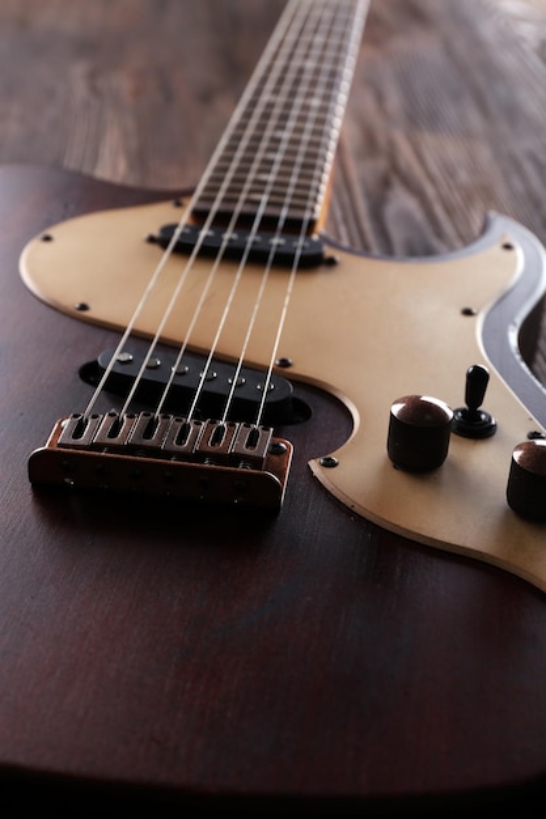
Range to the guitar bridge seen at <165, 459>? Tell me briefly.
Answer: Looks like 19.7 inches.
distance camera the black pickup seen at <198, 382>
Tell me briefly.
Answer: 21.7 inches.
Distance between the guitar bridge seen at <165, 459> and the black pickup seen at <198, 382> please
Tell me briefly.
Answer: It comes to 2.2 inches.
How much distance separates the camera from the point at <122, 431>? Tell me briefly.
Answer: Looks like 20.1 inches.
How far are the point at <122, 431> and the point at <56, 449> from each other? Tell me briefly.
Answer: Best guess: 0.9 inches.
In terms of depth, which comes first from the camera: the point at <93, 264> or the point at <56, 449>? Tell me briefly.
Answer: I'd say the point at <56, 449>.
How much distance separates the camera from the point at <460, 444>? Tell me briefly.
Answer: It's about 20.8 inches away.
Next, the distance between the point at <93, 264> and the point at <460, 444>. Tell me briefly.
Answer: That's roughly 7.8 inches.
